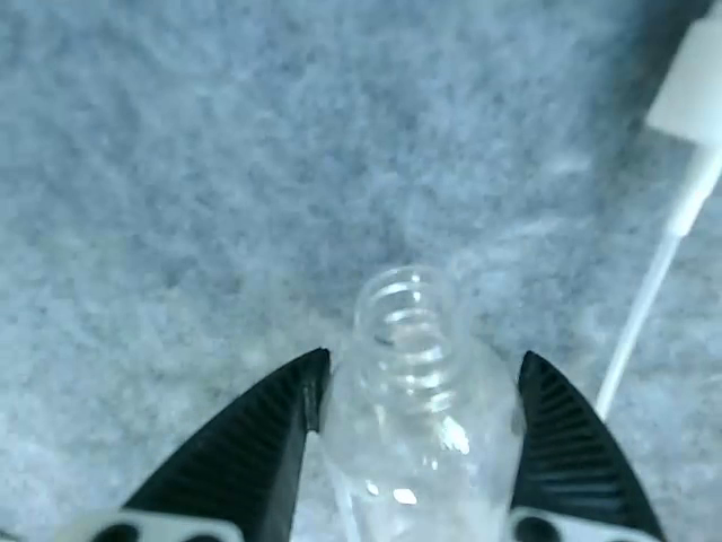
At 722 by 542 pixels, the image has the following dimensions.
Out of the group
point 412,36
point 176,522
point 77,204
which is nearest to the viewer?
point 176,522

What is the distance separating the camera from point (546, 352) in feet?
0.417

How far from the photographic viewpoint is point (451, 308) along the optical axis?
4.62 inches

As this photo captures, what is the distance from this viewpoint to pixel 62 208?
4.73 inches

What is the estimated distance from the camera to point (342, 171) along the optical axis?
0.357ft

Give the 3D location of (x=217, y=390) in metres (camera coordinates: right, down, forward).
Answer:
(-0.045, 0.034, 0.145)

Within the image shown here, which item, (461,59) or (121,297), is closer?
(461,59)

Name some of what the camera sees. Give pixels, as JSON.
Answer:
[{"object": "clear bottle", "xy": [408, 338]}]

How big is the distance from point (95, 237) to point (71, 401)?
61 mm

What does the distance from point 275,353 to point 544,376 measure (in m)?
0.068

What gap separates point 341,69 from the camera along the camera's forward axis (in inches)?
3.88

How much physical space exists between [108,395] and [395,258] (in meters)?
0.098

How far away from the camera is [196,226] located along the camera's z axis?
4.70 inches

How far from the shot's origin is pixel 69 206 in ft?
0.393

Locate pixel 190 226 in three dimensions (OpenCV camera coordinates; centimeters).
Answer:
(-4.3, -1.1, 12.0)

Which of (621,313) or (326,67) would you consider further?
(621,313)

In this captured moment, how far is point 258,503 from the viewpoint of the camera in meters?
0.083

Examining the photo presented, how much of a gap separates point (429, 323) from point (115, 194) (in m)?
0.078
